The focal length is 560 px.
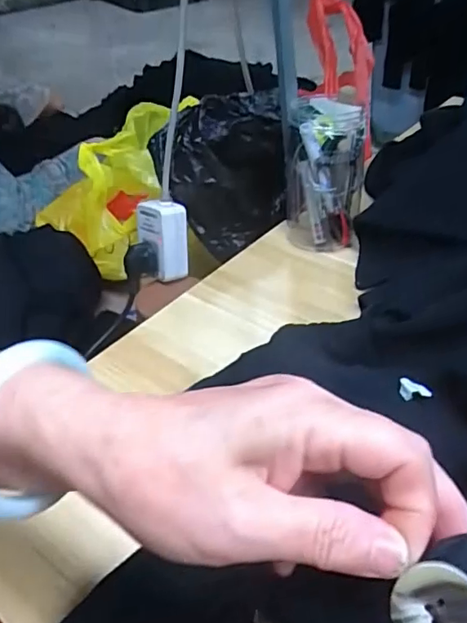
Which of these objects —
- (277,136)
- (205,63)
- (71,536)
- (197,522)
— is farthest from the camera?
(205,63)

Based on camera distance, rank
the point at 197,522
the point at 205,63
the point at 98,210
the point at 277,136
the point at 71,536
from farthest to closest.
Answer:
the point at 205,63
the point at 98,210
the point at 277,136
the point at 71,536
the point at 197,522

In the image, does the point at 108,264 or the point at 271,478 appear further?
the point at 108,264

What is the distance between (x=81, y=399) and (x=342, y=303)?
1.373ft

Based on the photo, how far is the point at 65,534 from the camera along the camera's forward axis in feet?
1.25

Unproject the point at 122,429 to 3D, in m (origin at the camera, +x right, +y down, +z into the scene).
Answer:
(-0.034, 0.036, 0.172)

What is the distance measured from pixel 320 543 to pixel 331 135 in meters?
0.48

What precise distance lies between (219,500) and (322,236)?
499 mm

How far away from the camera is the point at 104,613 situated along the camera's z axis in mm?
327

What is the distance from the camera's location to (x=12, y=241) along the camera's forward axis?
0.90m

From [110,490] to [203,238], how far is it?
529mm

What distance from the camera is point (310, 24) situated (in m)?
0.78

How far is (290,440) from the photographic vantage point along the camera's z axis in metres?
0.17

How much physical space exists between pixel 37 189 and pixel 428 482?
159.0 cm

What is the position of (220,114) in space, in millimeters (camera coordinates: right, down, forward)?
(-15, -223, 631)

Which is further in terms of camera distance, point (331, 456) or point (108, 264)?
point (108, 264)

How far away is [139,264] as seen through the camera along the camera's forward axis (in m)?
0.66

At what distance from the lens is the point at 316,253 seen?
62.5cm

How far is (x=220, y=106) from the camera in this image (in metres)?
0.63

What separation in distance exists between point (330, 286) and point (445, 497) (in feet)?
1.37

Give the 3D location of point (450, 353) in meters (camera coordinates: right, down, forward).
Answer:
(0.149, 0.028, 0.379)

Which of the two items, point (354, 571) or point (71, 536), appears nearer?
point (354, 571)

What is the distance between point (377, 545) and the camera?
16.6cm
